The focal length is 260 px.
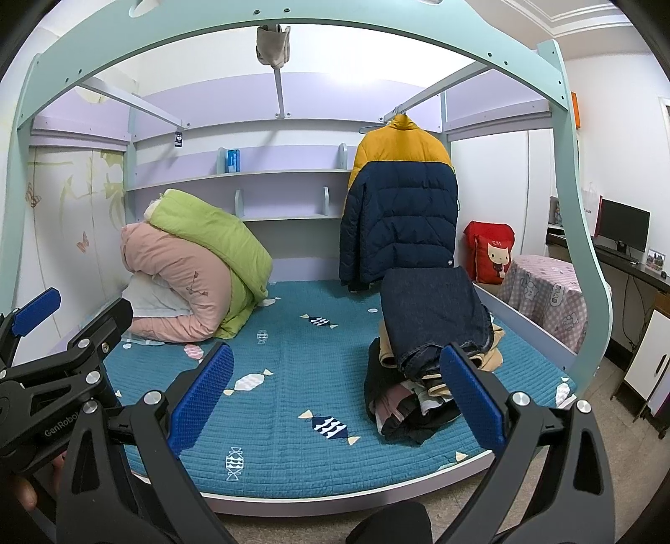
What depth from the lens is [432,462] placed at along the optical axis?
42.6 centimetres

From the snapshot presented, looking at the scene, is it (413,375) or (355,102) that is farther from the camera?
(355,102)

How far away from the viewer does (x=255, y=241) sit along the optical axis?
1.105 m

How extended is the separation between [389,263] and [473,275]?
2.402 ft

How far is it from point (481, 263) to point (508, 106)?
0.990m

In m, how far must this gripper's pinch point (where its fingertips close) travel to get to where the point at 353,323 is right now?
0.931

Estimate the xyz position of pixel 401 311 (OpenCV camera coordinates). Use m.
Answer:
(0.146, 0.083, 0.550)

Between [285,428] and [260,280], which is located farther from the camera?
[260,280]

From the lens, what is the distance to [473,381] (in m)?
0.084

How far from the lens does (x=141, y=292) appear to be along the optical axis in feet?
2.615

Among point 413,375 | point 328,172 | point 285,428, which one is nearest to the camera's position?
point 413,375

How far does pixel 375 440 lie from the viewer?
50.3 cm

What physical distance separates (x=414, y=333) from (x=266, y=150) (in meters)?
1.180

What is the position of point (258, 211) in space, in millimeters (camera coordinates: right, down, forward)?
(-396, -325, 1283)

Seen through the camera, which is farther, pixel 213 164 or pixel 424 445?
pixel 213 164

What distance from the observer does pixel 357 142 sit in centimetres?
128.6

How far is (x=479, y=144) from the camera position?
4.541 feet

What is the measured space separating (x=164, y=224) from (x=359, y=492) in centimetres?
103.5

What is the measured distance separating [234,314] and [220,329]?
8.5cm

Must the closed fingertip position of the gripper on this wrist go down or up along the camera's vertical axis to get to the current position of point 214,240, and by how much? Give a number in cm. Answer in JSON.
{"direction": "up", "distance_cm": 16.2}

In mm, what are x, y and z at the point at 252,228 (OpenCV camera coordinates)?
(-448, -245, 1341)

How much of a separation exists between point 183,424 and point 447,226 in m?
1.198

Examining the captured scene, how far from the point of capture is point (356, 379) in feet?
2.351

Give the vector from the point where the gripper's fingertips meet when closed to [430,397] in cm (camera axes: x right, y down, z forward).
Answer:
(19.1, 21.3, 32.3)

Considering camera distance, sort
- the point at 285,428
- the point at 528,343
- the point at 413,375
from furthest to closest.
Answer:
the point at 528,343 > the point at 285,428 > the point at 413,375

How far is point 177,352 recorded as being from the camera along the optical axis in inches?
30.18

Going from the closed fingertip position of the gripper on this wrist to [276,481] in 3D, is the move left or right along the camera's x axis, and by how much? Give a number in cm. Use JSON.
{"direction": "left", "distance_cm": 12.0}
